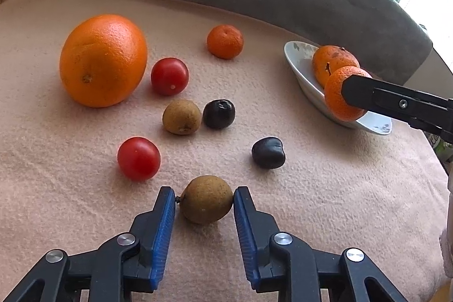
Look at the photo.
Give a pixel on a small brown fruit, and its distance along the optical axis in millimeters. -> (205, 199), 116 mm
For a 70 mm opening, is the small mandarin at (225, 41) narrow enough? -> yes
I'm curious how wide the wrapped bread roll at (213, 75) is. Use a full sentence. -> This photo doesn't show any wrapped bread roll.
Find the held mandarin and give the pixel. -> (339, 98)
